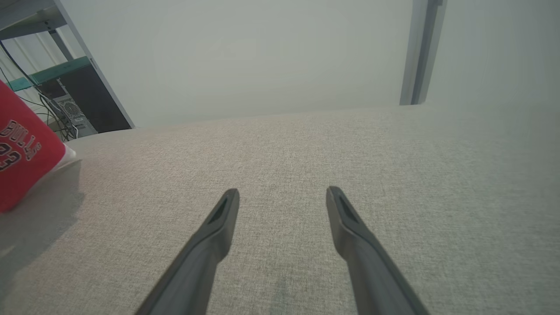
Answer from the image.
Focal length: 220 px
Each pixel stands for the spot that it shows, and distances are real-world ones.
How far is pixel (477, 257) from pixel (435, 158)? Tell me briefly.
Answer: The 3D distance between pixel (477, 257) and pixel (435, 158) comes to 11.0 cm.
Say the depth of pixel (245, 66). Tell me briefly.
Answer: The range from the camera to pixel (245, 66) is 59.2 cm.
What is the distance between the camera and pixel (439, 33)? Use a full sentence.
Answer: From the viewpoint of this photo, pixel (439, 33) is 47.4 cm away.
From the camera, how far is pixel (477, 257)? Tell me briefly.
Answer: In camera coordinates, pixel (477, 257) has a depth of 13.9 cm.
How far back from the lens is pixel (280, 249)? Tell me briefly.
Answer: Pixel (280, 249) sits 16.4 cm from the camera.
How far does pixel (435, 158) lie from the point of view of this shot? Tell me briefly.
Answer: Pixel (435, 158) has a depth from the camera of 22.1 cm.
